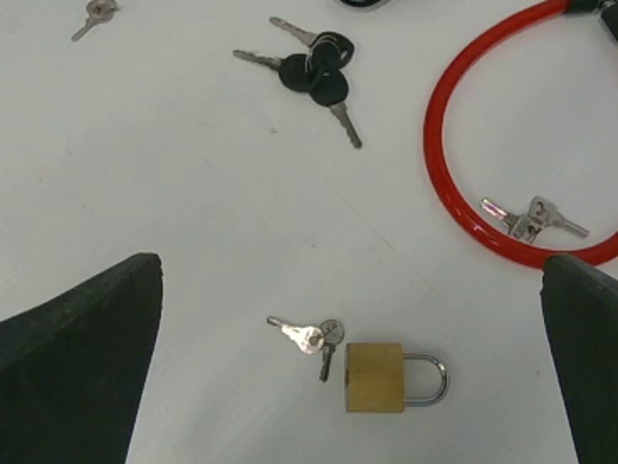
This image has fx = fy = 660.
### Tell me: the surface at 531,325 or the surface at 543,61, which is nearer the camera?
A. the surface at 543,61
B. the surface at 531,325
B.

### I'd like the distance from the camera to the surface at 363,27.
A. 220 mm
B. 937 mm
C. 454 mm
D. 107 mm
C.

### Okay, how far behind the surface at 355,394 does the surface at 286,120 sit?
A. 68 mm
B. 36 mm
A.

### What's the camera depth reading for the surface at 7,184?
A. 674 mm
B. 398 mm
B.

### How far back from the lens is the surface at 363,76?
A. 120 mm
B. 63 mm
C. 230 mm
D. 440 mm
D.

